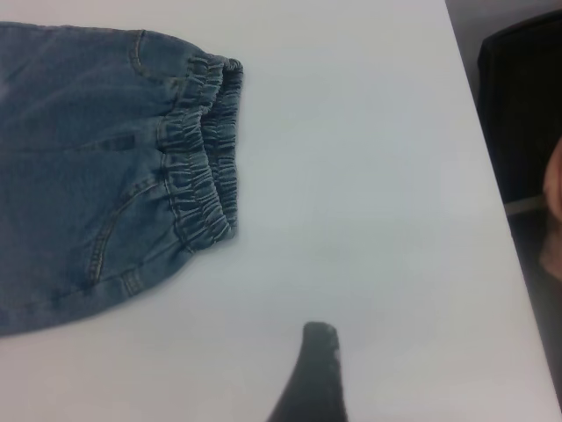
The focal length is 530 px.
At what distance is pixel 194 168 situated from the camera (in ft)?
1.654

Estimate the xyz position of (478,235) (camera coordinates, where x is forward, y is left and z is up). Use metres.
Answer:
(0.467, -0.175, -0.017)

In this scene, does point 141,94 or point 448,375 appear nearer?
point 448,375

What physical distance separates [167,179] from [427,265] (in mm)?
245

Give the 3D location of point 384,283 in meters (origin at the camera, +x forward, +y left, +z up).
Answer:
(0.451, -0.091, -0.057)

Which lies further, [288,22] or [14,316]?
[288,22]

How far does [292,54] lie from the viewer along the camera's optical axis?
59.9 cm

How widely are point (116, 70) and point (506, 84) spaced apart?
46.9 centimetres

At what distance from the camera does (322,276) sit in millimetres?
458

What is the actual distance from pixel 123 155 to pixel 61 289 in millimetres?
140

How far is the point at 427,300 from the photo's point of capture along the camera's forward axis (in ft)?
1.449

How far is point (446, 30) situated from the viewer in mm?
604

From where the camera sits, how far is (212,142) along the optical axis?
0.528m

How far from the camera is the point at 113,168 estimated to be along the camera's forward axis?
0.512 meters

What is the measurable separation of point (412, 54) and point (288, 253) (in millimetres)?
277

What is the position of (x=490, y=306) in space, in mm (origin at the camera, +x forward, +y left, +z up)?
(435, -173, -73)

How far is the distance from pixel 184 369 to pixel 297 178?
0.664 ft

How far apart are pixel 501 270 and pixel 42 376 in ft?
1.262

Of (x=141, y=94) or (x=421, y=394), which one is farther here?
(x=141, y=94)

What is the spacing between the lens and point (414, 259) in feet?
1.509

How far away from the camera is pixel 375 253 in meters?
0.465
